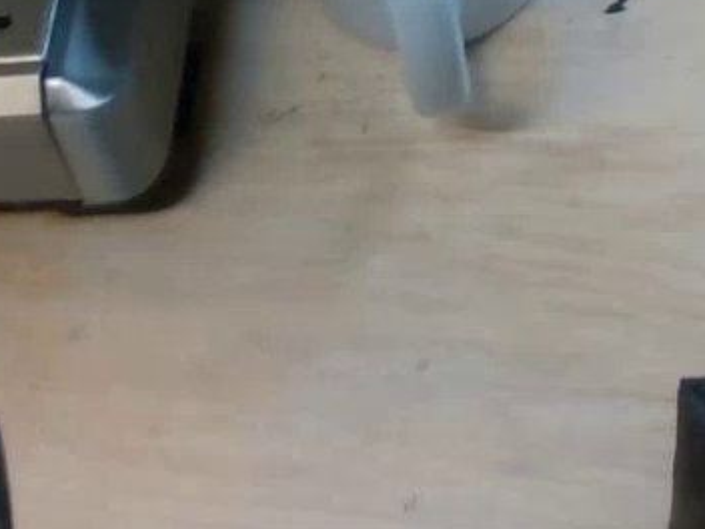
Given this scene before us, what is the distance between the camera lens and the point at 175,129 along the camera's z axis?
39.0 centimetres

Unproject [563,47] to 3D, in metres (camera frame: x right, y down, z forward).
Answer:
(0.064, -0.066, 0.372)

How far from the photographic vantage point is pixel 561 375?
0.327 meters

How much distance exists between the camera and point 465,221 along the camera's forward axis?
353 millimetres

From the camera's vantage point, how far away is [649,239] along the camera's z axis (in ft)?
1.112

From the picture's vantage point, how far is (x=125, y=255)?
0.373 m

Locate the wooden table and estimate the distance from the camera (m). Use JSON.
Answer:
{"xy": [351, 299], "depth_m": 0.350}

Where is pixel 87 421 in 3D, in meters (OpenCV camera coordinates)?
(-0.076, 0.045, 0.350)

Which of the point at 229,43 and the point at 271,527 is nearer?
the point at 271,527

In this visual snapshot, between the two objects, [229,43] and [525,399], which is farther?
[229,43]

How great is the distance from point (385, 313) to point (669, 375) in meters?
0.078

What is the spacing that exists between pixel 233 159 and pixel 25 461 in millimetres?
110

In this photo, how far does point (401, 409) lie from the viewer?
1.090ft

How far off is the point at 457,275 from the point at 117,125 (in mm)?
105

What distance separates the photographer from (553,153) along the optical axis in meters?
0.357

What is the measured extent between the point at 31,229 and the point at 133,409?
7.4cm

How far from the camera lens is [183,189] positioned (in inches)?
14.92
